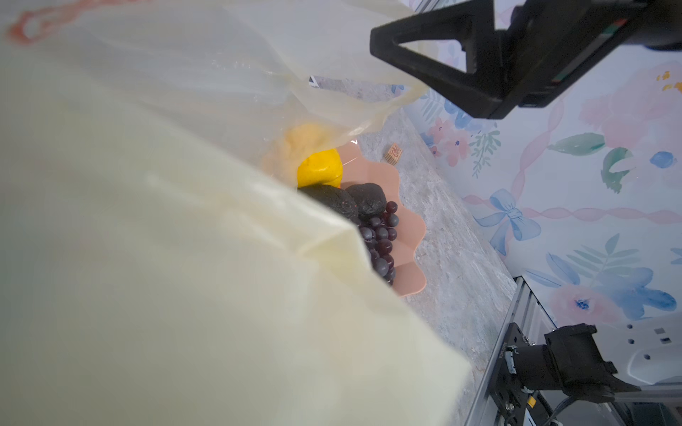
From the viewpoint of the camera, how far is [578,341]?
0.358m

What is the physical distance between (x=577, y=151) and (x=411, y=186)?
38.1 centimetres

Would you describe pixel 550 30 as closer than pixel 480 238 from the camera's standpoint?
Yes

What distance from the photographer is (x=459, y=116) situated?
68.9cm

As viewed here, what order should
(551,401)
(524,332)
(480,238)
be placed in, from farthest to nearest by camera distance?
1. (480,238)
2. (524,332)
3. (551,401)

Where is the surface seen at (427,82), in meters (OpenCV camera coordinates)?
(0.054, -0.076, 0.142)

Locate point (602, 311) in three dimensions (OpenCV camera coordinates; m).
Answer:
(0.637, 0.205, 0.567)

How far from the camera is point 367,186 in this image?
33.7 centimetres

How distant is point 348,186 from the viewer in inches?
15.00

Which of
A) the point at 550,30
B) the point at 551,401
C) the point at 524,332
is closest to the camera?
the point at 550,30

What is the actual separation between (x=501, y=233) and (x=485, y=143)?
0.244m

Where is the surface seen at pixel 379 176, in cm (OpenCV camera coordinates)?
(7.2, -6.5, 39.0)

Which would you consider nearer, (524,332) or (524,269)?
(524,332)

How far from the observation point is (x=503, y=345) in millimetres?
455

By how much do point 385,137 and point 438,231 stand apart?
246mm

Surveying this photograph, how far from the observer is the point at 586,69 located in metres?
0.107

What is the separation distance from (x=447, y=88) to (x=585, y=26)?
57mm

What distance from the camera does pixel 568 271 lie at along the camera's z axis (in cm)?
59.6

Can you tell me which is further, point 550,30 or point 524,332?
point 524,332

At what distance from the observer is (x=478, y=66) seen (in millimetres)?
136

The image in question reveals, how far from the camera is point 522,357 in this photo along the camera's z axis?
16.51 inches
